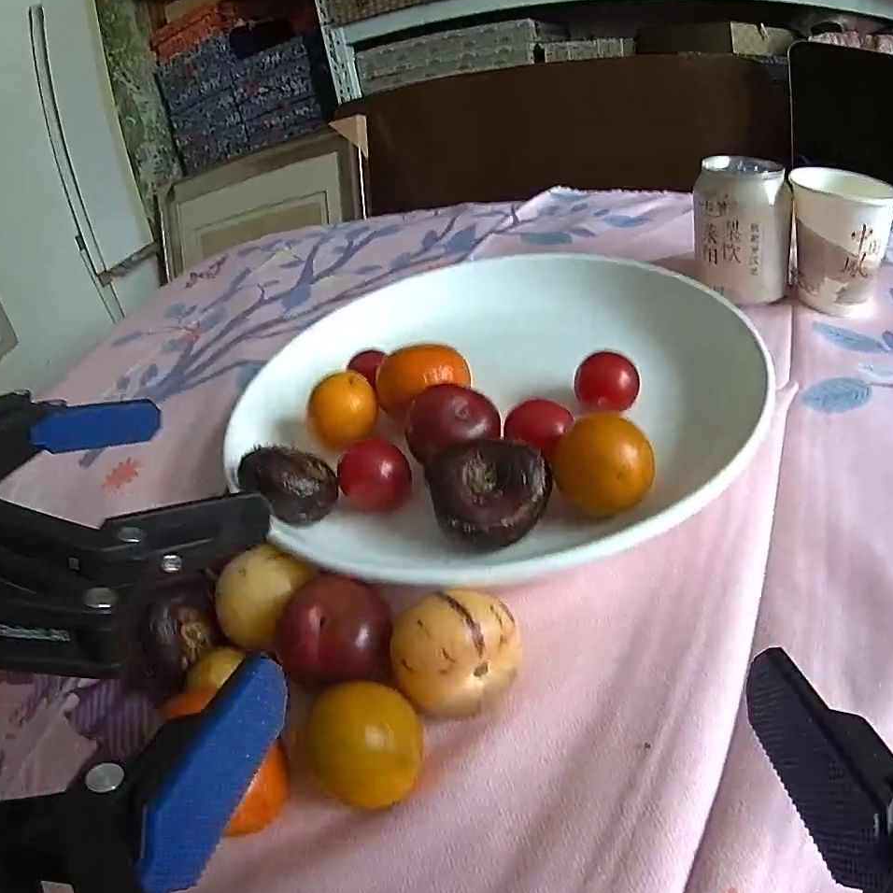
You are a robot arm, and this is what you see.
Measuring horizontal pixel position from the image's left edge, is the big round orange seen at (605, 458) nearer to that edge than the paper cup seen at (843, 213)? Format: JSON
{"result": "yes"}

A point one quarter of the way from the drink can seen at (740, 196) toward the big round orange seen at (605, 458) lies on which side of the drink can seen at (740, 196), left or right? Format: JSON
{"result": "left"}

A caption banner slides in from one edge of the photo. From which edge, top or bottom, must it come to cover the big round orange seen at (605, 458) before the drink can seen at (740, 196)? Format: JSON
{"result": "bottom"}

